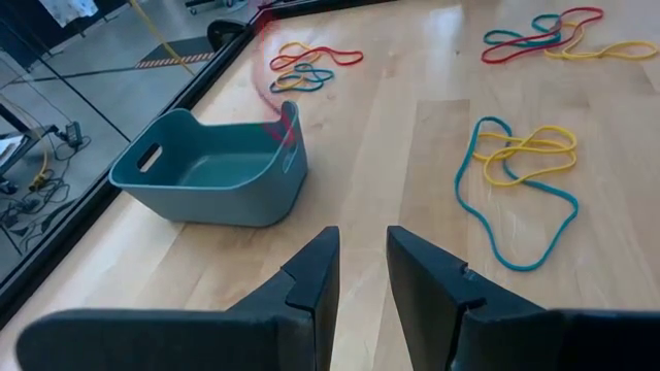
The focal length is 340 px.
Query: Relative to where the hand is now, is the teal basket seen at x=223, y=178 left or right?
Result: Left
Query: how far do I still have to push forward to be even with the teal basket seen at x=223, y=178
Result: ~21.3 centimetres
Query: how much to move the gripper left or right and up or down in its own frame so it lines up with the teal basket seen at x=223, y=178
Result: Left by 11.8 centimetres, then down by 4.6 centimetres
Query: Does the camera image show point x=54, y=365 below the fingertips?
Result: Yes
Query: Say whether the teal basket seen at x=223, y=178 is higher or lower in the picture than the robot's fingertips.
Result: Higher
